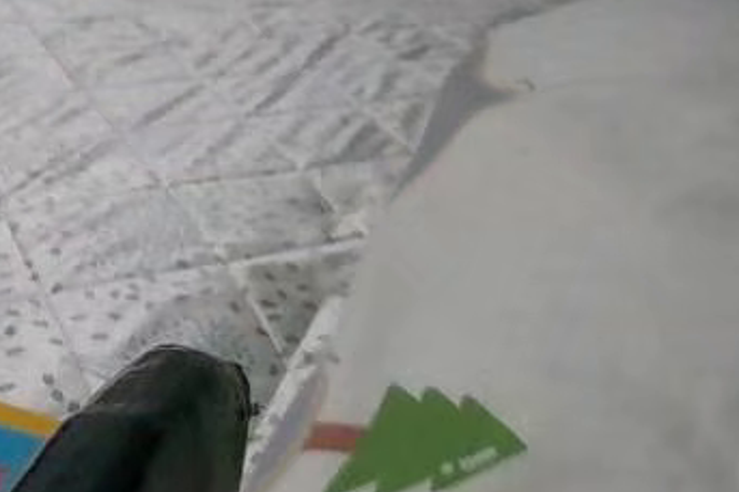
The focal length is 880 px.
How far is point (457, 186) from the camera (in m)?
0.327
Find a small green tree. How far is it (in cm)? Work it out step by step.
Location: (431, 441)
Edges: (360, 441), (520, 441)
Span in the image = 520 − 360 = 160 px
True span ≈ 4.1 cm
Depth = focal length × true span / span in the image = 880 × 4.1 / 160 = 22.5 cm
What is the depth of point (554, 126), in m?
0.334
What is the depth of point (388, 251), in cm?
31.8
